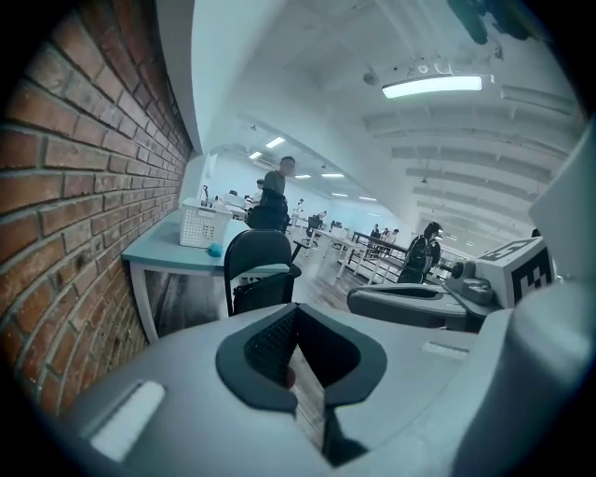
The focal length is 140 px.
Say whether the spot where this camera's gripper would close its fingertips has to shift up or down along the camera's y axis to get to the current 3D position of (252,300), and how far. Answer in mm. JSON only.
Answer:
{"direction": "down", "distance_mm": 251}

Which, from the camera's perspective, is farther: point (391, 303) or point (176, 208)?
point (176, 208)

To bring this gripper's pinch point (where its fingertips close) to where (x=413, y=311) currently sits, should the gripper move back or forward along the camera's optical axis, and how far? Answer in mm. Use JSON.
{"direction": "back", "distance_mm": 30}

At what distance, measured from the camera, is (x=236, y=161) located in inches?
182.93

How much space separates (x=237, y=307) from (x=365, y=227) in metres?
5.125

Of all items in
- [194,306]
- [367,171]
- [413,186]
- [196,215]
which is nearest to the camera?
[196,215]

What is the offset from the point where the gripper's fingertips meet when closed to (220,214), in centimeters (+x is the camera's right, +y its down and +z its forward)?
(-38.0, -15.4, 52.7)

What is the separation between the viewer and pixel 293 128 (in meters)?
1.814

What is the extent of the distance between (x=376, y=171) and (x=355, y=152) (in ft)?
3.384

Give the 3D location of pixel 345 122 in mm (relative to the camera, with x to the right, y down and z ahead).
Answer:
(961, -2179, 2198)

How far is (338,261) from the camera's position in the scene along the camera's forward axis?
3.868 m

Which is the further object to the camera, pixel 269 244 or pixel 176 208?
pixel 176 208

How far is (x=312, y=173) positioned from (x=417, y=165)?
3.534 metres

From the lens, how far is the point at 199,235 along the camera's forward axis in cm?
61.5

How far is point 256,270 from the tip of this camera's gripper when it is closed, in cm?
60.2

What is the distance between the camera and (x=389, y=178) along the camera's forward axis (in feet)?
11.716

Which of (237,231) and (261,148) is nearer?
(237,231)

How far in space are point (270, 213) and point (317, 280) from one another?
147.2 centimetres

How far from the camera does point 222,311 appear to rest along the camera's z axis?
1.111m

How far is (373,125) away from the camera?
7.609 feet

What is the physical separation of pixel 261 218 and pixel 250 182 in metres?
4.253

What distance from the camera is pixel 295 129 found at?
1.841 meters

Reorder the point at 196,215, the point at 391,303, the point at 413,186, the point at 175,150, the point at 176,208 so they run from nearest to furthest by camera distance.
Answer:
the point at 391,303 < the point at 196,215 < the point at 175,150 < the point at 176,208 < the point at 413,186

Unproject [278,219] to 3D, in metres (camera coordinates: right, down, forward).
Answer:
(-0.208, -0.192, 1.681)

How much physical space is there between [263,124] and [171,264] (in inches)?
80.92

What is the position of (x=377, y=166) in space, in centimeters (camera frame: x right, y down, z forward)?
(210.4, -178.3, 311.9)

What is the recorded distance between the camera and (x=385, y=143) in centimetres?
292.6
